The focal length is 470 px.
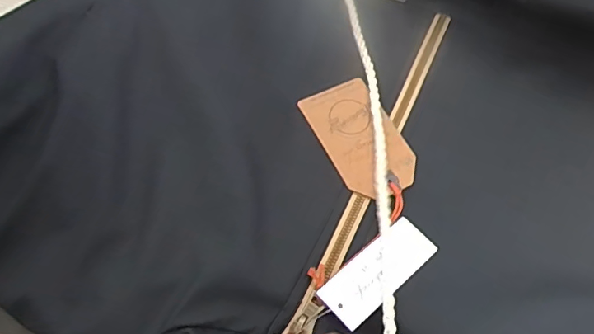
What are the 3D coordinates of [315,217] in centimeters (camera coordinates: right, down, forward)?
(1.3, 3.5, 32.6)

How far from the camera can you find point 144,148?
1.091ft

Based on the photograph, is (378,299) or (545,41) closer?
(378,299)

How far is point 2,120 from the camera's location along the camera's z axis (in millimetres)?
313

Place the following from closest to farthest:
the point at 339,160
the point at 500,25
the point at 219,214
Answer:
the point at 219,214 < the point at 339,160 < the point at 500,25

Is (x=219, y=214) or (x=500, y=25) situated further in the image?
(x=500, y=25)

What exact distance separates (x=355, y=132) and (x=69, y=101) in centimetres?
20.1

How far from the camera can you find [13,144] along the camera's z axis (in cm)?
31.3

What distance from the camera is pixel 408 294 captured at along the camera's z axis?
0.975 ft

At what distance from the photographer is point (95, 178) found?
31.5cm

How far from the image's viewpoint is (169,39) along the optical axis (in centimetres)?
35.7

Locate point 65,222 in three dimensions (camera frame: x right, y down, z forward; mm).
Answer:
(-148, 36, 310)

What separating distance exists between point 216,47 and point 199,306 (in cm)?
19.8

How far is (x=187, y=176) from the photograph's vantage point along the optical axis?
32.8 centimetres

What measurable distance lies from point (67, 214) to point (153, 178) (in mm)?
57

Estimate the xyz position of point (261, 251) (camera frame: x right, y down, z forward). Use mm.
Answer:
(-23, 54, 306)

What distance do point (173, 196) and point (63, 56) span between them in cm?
12.1

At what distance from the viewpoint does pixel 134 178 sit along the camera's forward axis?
32.4 centimetres

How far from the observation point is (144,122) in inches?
13.35

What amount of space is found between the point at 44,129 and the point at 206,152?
0.105m

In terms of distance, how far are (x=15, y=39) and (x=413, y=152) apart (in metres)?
0.291

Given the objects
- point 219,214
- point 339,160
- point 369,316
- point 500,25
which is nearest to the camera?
point 369,316
